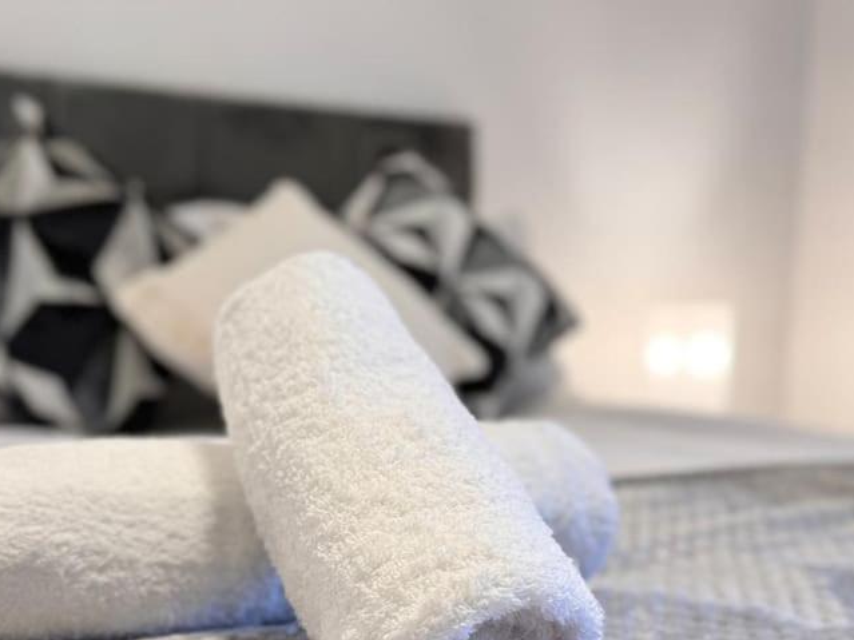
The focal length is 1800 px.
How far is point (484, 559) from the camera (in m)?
1.15
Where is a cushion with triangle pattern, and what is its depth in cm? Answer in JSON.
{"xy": [28, 279], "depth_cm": 198.7}
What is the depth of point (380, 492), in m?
1.18
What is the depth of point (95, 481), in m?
1.26
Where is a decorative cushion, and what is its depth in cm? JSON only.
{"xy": [253, 251], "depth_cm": 202.8}
